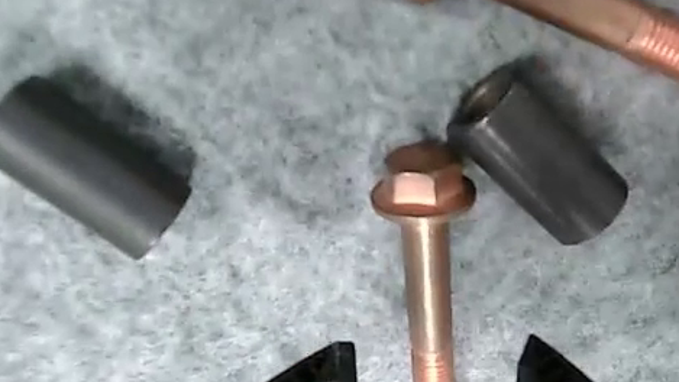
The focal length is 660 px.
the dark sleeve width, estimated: 2 centimeters
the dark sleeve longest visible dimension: 4 centimeters
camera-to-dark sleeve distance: 12 centimeters
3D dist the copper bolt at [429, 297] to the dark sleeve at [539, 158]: 4 centimeters
